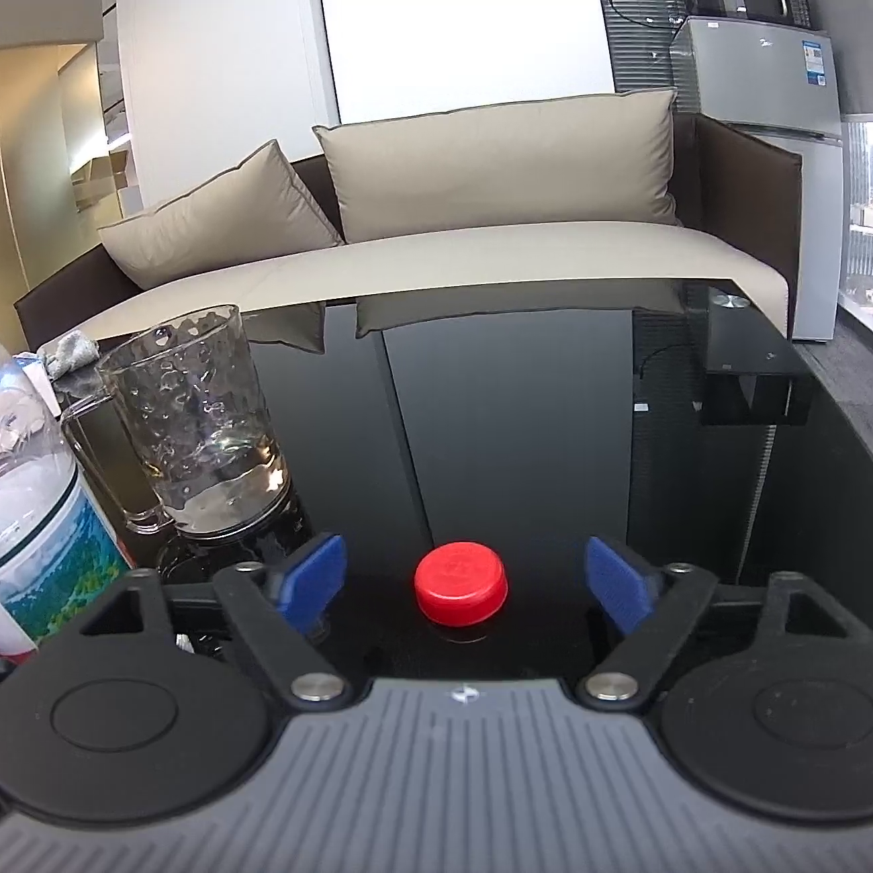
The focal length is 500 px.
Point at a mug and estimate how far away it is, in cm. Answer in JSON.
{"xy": [197, 429], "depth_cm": 20.4}
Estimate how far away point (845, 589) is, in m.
0.147
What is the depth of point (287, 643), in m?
0.067
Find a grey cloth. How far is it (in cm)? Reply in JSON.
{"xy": [71, 353], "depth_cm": 63.2}
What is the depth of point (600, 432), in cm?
27.5
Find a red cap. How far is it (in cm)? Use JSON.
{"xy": [460, 583], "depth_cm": 18.1}
